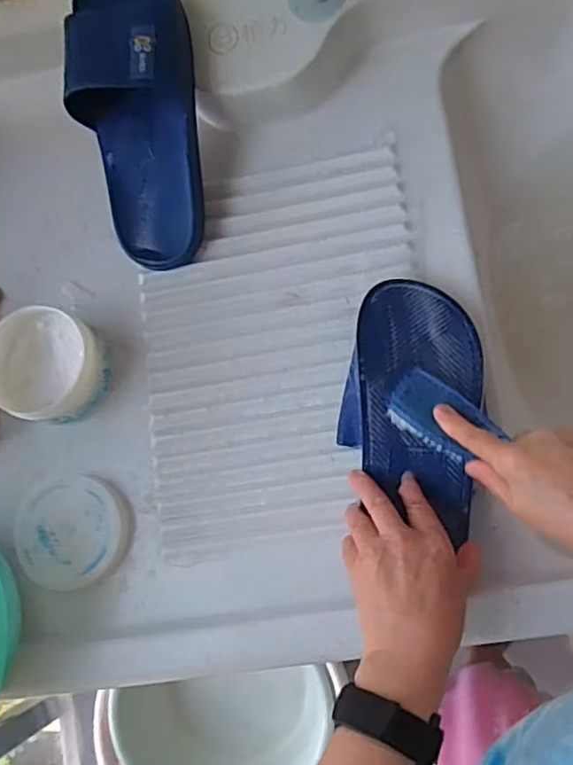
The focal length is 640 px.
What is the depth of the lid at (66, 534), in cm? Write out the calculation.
Endpoints: (13, 533), (133, 533)
Actual size ≈ 10.3 cm
Size in the image = 133 - 13 = 120 px
Depth = focal length * actual size / size in the image = 640 * 10.3 / 120 = 54.9 cm
